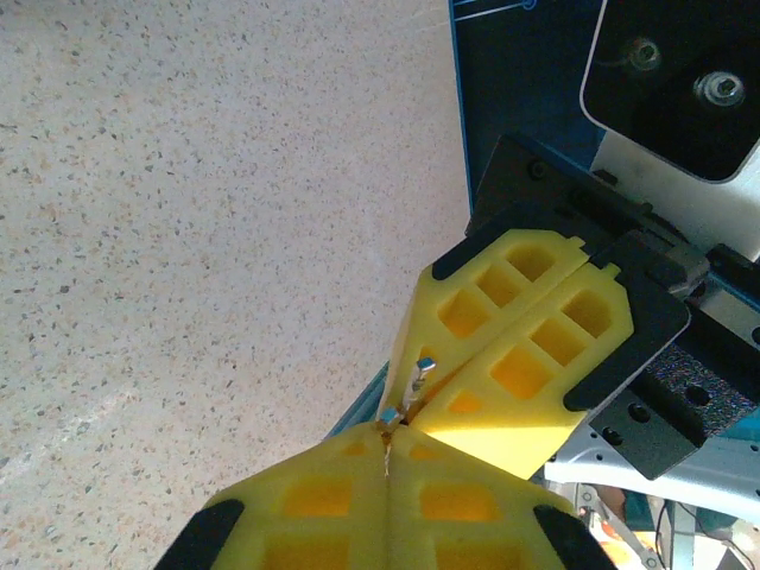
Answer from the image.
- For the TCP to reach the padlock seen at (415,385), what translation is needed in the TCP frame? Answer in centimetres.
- 1 cm to the right, 1 cm up and 1 cm forward
